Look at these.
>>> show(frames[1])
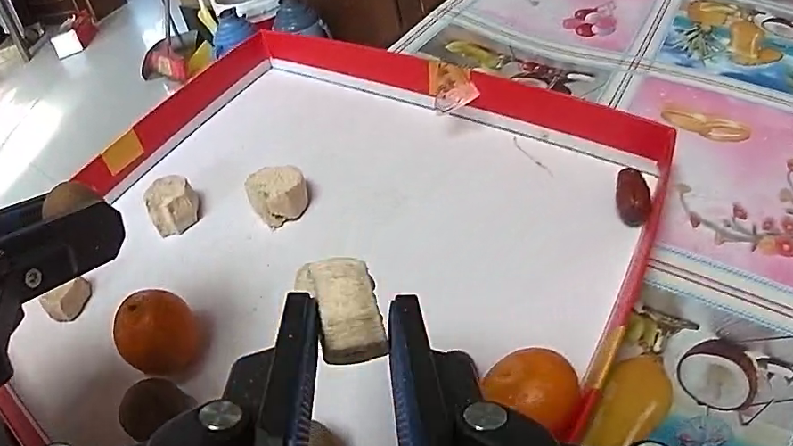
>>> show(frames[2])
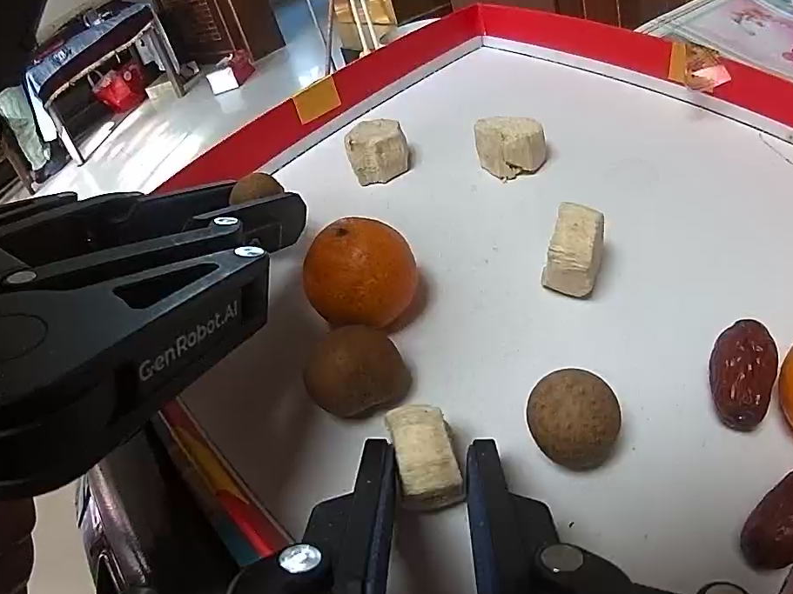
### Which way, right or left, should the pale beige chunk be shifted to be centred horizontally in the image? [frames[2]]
Left.

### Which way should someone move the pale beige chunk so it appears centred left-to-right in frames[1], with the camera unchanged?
Right.

